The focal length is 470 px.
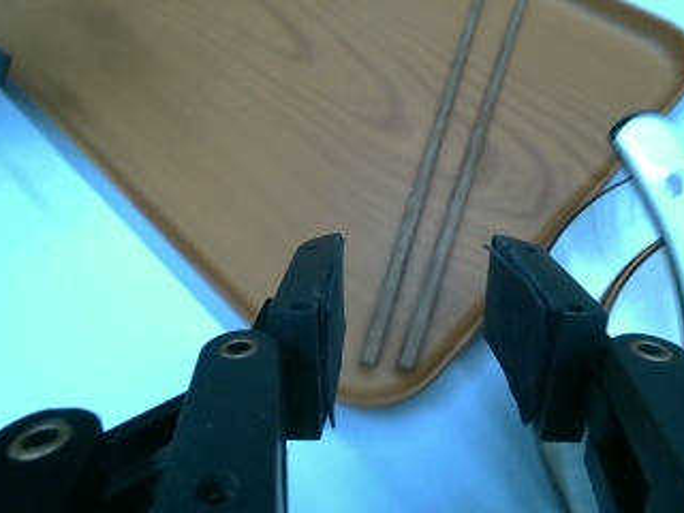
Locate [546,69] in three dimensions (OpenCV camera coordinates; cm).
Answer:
(11.0, -10.1, 24.2)

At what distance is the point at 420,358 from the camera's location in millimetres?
178

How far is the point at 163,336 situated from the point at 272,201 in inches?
2.95

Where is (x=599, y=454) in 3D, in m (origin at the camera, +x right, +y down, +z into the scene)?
(0.039, 0.030, 0.067)

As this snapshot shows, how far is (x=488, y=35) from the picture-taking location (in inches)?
10.15

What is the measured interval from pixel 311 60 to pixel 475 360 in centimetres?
18.4

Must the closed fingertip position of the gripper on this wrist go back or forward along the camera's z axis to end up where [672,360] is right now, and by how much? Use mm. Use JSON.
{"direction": "back", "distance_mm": 48}

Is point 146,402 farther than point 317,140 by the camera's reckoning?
No

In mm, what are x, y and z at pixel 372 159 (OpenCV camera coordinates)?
(15, -47, 225)

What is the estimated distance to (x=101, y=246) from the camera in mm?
217

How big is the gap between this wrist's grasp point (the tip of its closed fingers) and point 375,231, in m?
0.097

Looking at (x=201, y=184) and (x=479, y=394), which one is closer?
(x=479, y=394)

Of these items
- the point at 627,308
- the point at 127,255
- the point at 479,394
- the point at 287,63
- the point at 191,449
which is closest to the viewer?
the point at 191,449

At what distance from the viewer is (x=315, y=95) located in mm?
248

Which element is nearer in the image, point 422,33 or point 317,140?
point 317,140

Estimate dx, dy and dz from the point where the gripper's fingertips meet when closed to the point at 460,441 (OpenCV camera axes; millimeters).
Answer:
(26, 60, 54)

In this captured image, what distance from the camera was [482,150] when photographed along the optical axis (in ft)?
0.725

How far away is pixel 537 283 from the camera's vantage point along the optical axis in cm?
8.0

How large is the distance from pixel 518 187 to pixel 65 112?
0.238 meters

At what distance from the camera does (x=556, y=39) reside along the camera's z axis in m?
0.251

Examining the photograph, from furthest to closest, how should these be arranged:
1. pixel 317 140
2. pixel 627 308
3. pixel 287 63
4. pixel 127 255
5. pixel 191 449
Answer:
pixel 287 63 → pixel 317 140 → pixel 127 255 → pixel 627 308 → pixel 191 449

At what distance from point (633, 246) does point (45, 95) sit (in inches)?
11.96

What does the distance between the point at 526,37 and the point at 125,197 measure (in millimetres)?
228

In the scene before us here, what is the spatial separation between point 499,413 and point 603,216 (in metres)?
0.085

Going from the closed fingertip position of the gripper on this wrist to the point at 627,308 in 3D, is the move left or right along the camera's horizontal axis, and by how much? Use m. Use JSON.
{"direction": "right", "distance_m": 0.058}

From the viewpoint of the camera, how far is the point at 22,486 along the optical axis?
51 millimetres

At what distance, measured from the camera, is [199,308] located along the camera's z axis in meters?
0.199
